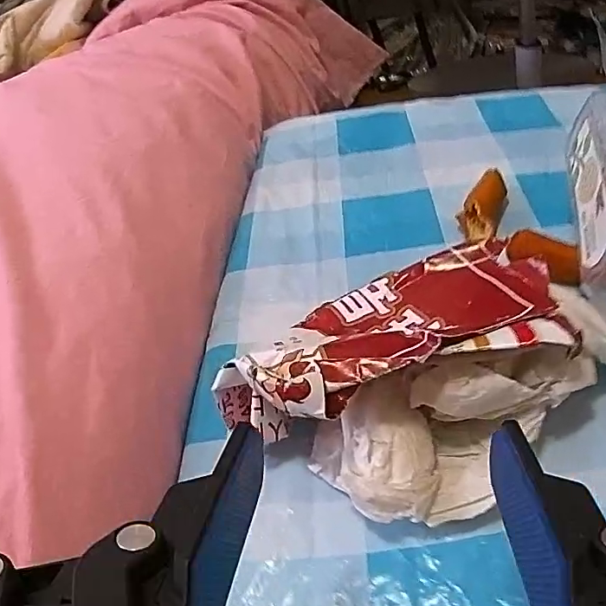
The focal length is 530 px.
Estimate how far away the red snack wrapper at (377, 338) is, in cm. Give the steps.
Real span ≈ 14.4 cm
Opposite edges: (212, 388), (548, 287)
Span in pixels = √((548 − 212)² + (388 − 287)²) = 351 px
Distance = focal length × real span ÷ span in pixels = 530 × 14.4 ÷ 351 = 21.7 cm
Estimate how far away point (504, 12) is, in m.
1.436
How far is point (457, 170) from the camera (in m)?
0.353
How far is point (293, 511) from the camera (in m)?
0.200
